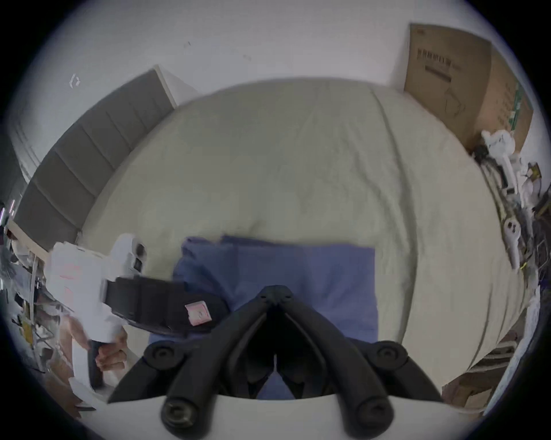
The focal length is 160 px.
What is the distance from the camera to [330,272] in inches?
6.58

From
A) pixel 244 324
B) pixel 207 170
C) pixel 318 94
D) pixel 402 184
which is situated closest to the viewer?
pixel 244 324

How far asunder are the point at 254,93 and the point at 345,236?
70.7cm

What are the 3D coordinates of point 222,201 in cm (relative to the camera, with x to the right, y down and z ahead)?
(-8.6, -3.1, 25.4)

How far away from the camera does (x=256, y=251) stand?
0.187m

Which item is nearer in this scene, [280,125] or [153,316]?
[153,316]

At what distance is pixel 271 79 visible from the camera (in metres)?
0.709

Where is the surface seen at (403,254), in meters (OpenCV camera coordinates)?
(0.167, 0.045, 0.166)

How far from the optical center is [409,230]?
0.590 feet

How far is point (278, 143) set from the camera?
314 mm

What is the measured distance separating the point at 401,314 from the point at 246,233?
0.741ft

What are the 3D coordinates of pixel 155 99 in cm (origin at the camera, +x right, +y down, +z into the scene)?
(-74.0, -74.5, 63.3)

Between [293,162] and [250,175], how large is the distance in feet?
0.256

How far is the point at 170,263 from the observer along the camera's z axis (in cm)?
21.0

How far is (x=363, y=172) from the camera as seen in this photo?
244 millimetres

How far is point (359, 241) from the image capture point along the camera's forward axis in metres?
0.188

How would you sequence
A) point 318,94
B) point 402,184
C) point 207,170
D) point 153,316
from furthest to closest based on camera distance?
point 318,94, point 207,170, point 402,184, point 153,316

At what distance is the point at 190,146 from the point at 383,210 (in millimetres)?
471

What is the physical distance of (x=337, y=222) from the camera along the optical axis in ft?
0.676

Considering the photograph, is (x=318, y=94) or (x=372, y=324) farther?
(x=318, y=94)

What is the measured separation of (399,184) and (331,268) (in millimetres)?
196

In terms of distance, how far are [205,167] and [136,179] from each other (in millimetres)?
279
